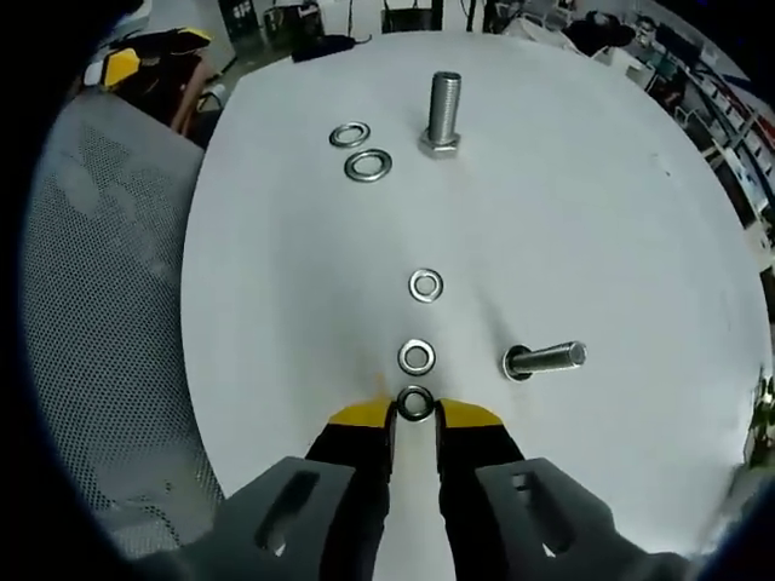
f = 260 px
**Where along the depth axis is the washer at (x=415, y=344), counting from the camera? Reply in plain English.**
From the lens, the washer at (x=415, y=344) is about 134 millimeters away.

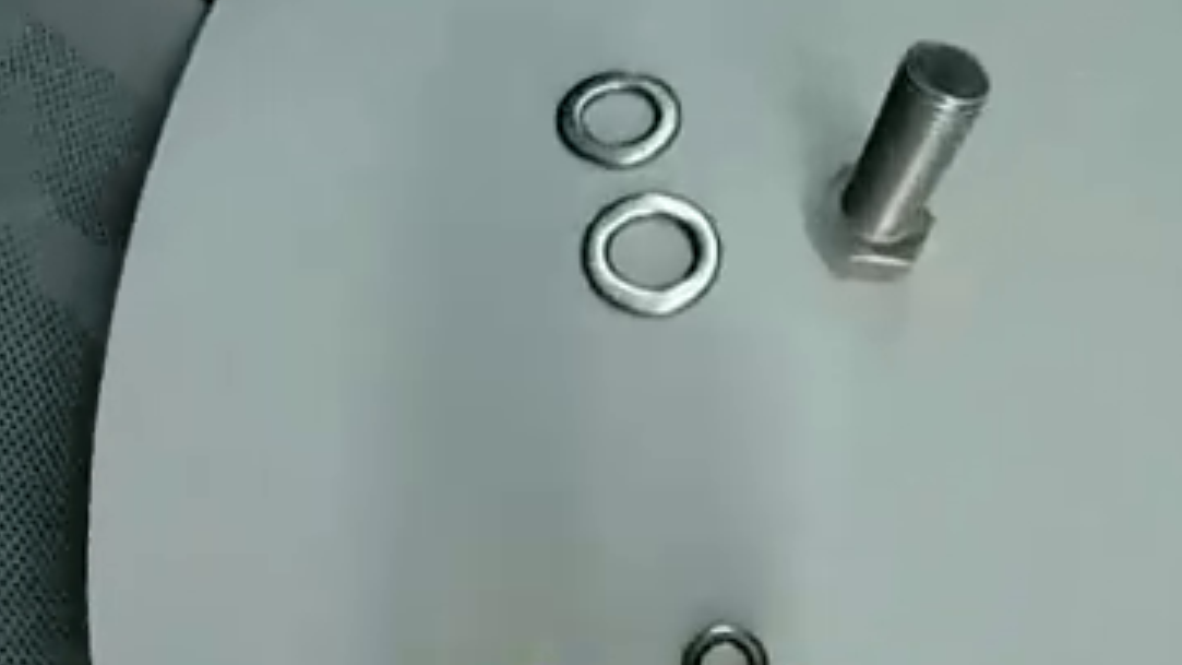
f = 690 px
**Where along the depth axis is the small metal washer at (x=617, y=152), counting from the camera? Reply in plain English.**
From the lens, the small metal washer at (x=617, y=152) is about 188 millimeters away.

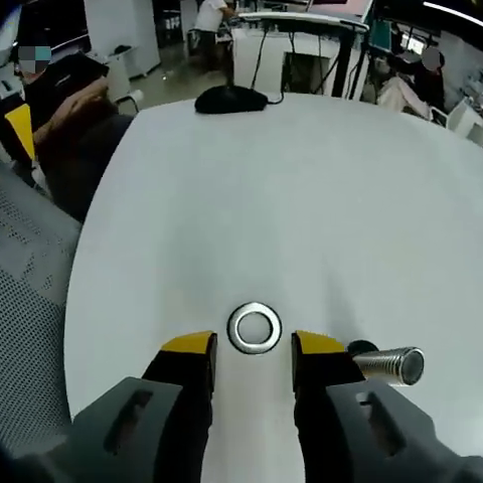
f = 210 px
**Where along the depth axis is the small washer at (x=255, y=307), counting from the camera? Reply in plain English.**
From the lens, the small washer at (x=255, y=307) is about 142 millimeters away.

